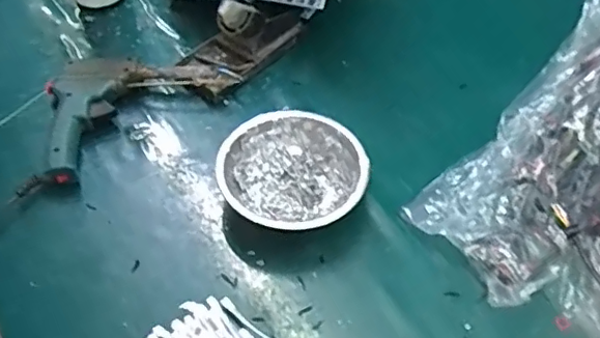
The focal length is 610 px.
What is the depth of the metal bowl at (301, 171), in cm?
55.0
